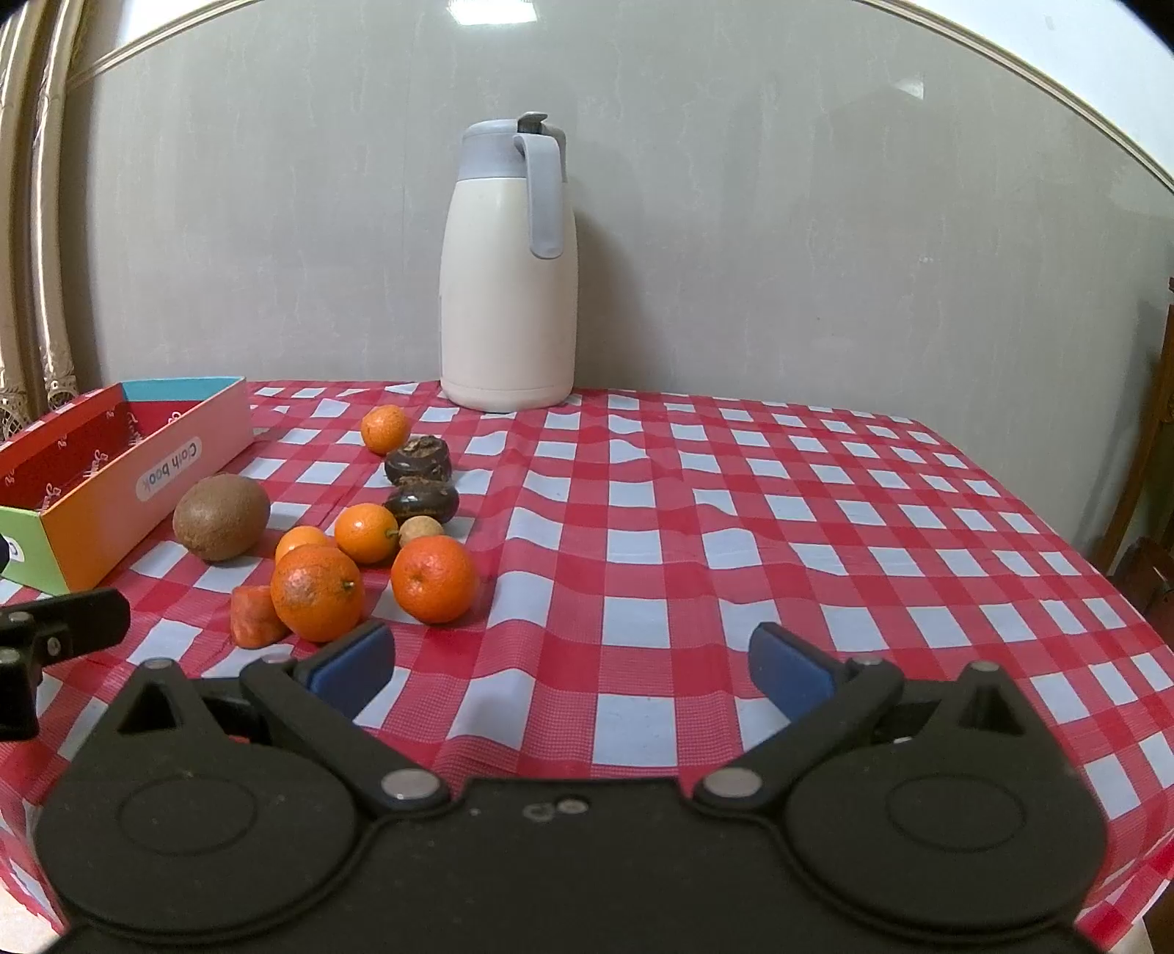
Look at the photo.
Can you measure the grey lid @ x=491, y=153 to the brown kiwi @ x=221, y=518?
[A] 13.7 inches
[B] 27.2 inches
A
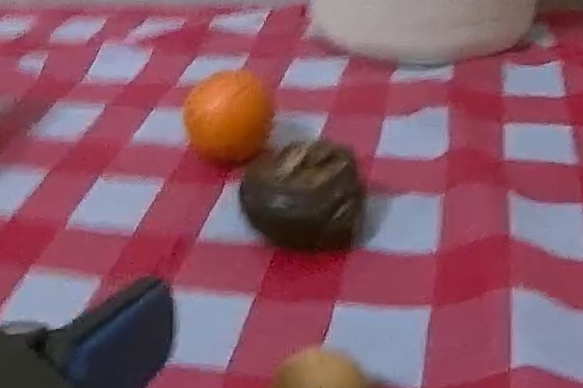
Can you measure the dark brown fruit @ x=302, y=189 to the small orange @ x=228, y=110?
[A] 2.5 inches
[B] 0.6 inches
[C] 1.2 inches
A
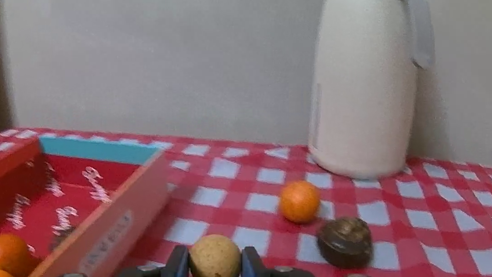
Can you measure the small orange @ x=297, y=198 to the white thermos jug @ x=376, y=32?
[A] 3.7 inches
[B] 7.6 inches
B
